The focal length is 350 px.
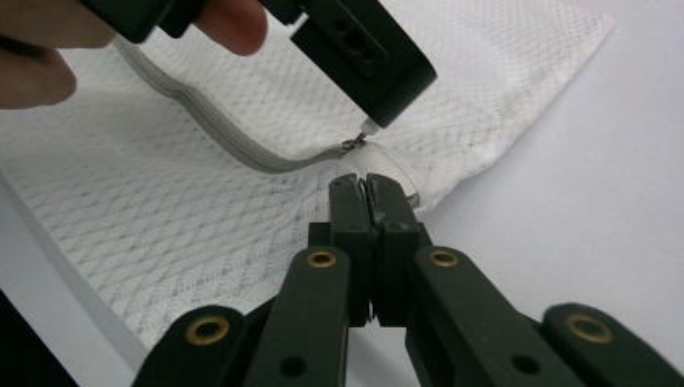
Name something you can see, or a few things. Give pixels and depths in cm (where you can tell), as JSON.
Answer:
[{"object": "metal slider", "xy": [352, 144]}, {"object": "zipper", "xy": [218, 133], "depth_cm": 19.1}]

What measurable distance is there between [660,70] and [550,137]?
124mm

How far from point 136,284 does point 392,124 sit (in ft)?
0.473

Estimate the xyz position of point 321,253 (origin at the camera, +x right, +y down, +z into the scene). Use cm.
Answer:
(-0.4, 1.3, 7.4)

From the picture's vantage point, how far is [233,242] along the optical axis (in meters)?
0.140

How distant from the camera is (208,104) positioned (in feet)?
0.661

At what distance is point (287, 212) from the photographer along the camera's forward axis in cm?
15.4

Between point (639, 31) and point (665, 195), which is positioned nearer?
point (665, 195)

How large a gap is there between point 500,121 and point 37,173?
24.1cm

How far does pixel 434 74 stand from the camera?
3.92 inches

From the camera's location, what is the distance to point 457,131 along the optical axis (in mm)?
191

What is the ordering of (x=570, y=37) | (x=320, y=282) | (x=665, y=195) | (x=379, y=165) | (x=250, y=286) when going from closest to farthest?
(x=320, y=282) → (x=250, y=286) → (x=379, y=165) → (x=665, y=195) → (x=570, y=37)

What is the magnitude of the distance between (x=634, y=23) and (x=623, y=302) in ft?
0.849

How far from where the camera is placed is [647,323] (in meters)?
0.134

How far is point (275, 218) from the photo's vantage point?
0.152m

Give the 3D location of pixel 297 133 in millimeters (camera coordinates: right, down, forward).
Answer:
(-24, -33, 191)

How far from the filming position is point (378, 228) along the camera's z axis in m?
0.082

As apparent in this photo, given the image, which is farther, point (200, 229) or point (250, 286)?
point (200, 229)
